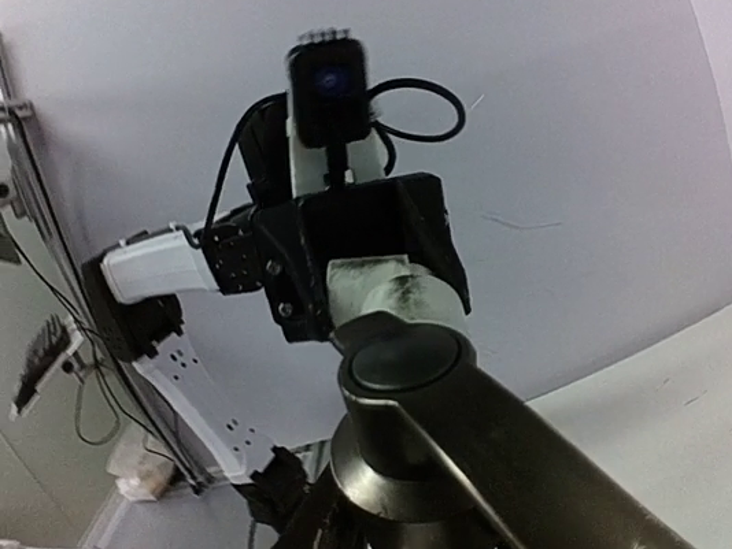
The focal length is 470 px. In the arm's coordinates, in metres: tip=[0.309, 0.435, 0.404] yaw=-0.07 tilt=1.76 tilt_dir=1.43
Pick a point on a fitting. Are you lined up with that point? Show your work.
Fitting: pixel (406, 360)
Going straight down, the gripper lands: below the picture
Gap right in the picture ≈ 0.007 m
Gap up in the picture ≈ -0.013 m (measured in the arm's xy plane; from this camera angle, the point appears above the landing spot)
Picture right, in the arm's axes = (cos(yaw), sin(yaw)) = (cos(-0.07), sin(-0.07)) = (0.998, -0.070)
Picture up, in the arm's axes = (-sin(yaw), cos(yaw)) = (0.070, 0.998)
Move = gap right × picture right + gap up × picture up = 0.007 × (0.998, -0.070) + (-0.013) × (0.070, 0.998) = (0.006, -0.013) m
Target = tip + move = (0.309, 0.435) + (0.006, -0.013) = (0.315, 0.422) m
Distance to move = √(0.006² + (-0.013)²) = 0.014 m
Lined up (within 0.02 m)? 0.014 < 0.02, so yes
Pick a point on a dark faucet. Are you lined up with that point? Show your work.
Dark faucet: pixel (425, 430)
Going straight down, the gripper lands: below the picture
Gap right in the picture ≈ 0.009 m
Gap up in the picture ≈ -0.027 m (measured in the arm's xy plane; from this camera angle, the point appears above the landing spot)
Picture right, in the arm's axes = (cos(yaw), sin(yaw)) = (cos(-0.07), sin(-0.07)) = (0.998, -0.070)
Picture up, in the arm's axes = (-sin(yaw), cos(yaw)) = (0.070, 0.998)
Move = gap right × picture right + gap up × picture up = 0.009 × (0.998, -0.070) + (-0.027) × (0.070, 0.998) = (0.007, -0.028) m
Target = tip + move = (0.309, 0.435) + (0.007, -0.028) = (0.316, 0.407) m
Distance to move = √(0.007² + (-0.028)²) = 0.029 m
Lined up (within 0.02 m)? 0.029 ≥ 0.02, so no
